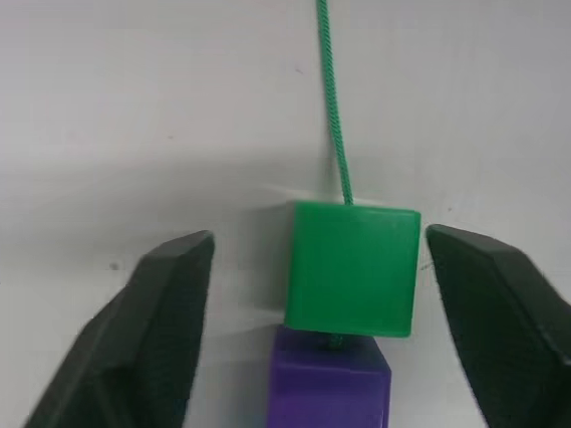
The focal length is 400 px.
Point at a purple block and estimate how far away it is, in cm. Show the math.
Pixel: (331, 392)
Edges: (269, 385), (389, 395)
Apparent size = sqrt((389 - 269)**2 + (395 - 385)**2) = 120 px
Physical size ~ 2.9 cm
Depth = focal length * physical size / apparent size = 400 * 2.9 / 120 = 9.7 cm
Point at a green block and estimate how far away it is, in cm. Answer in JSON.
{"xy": [352, 267], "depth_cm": 9.2}
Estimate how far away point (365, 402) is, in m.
0.094
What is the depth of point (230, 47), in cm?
12.5
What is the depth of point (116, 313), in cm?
6.4
